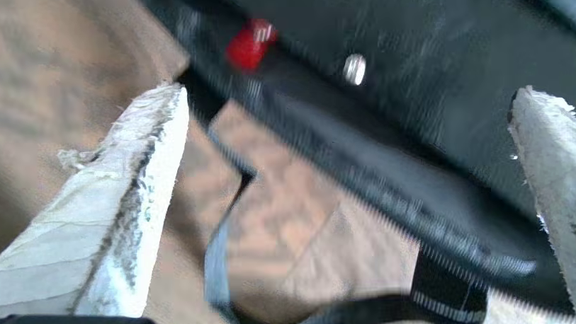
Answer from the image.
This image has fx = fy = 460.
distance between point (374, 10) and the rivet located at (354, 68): 2.3 centimeters
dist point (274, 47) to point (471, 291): 13.2 centimeters
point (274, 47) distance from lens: 18.2 centimeters
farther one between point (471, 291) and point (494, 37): point (471, 291)
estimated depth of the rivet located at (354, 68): 17.6 centimeters
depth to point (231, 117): 33.9 centimeters
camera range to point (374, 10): 17.0 centimeters
